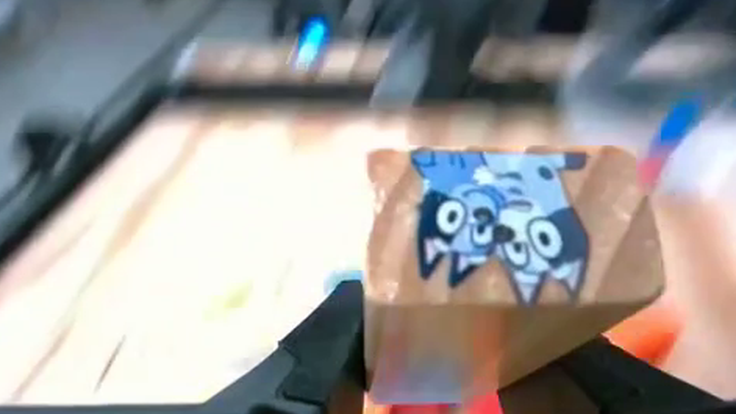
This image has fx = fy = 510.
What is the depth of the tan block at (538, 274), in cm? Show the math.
Physical size ≈ 2.8 cm
Edge pixels: (365, 276), (662, 273)
Size in pixels = √((662 - 365)² + (276 - 273)²) = 297 px
Depth = focal length × physical size / size in pixels = 510 × 2.8 / 297 = 4.8 cm
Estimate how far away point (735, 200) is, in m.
0.429
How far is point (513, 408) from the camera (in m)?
0.087
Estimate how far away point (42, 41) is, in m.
3.570
